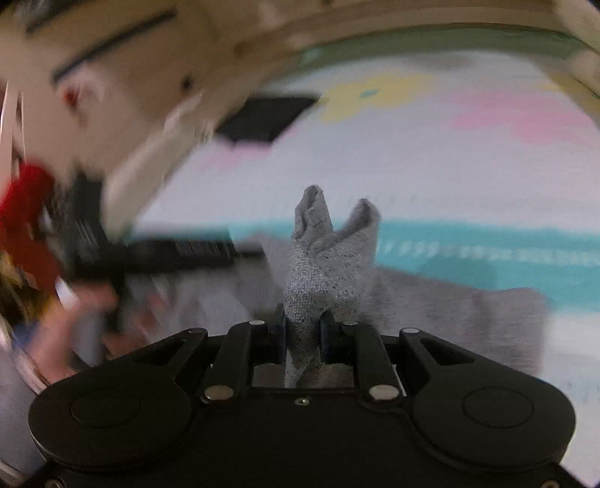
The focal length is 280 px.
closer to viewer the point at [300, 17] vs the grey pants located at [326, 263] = the grey pants located at [326, 263]
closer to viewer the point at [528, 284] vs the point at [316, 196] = the point at [316, 196]
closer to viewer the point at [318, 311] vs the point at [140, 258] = the point at [318, 311]
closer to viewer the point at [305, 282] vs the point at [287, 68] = the point at [305, 282]
